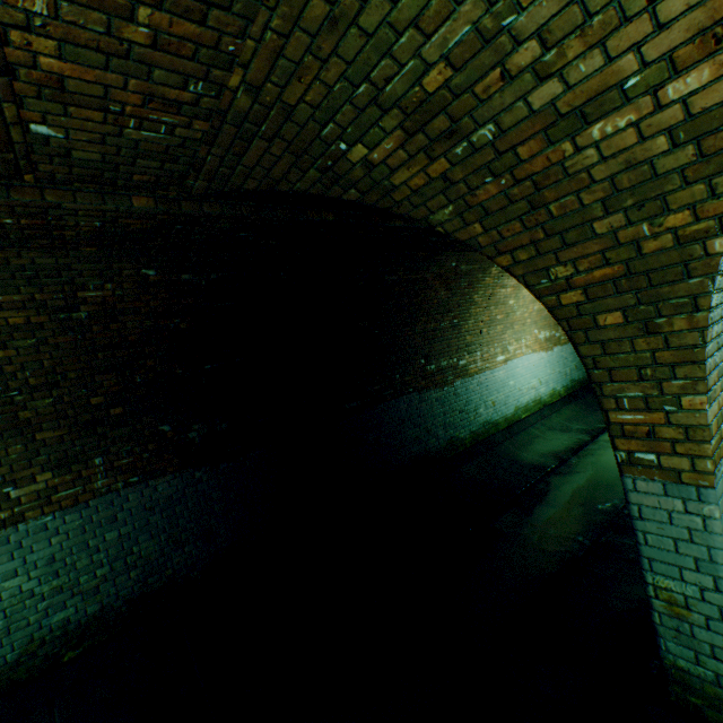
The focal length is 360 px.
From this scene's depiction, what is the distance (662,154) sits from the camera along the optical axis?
1.60 metres

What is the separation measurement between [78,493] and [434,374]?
6.36 metres

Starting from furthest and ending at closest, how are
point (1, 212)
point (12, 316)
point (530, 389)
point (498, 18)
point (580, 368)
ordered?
1. point (580, 368)
2. point (530, 389)
3. point (12, 316)
4. point (1, 212)
5. point (498, 18)

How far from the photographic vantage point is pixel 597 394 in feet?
7.86

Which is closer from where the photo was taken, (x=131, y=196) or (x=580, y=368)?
(x=131, y=196)

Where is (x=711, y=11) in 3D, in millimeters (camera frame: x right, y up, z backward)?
(1186, 1186, -1227)

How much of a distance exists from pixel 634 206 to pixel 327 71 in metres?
1.63

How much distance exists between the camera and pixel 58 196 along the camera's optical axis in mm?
2275

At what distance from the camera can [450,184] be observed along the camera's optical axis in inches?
84.9

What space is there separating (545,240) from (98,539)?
219 inches

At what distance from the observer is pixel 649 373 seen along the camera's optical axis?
2141 mm

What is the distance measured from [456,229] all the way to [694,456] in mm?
1945

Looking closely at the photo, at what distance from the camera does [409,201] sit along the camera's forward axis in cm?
238

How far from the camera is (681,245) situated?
178cm

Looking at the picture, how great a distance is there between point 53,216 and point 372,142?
216 centimetres

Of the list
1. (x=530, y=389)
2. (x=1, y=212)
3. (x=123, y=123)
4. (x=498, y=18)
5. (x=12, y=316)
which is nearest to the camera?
(x=498, y=18)

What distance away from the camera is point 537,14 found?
1.37 m

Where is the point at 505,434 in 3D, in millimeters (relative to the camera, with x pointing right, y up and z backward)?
(3717, -1880, -9328)

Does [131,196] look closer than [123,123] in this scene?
No

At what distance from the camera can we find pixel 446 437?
8.15 m

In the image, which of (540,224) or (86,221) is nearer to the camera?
(540,224)

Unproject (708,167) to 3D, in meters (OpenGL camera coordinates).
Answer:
(1.49, 0.83, -1.55)

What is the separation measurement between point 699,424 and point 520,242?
4.72 feet
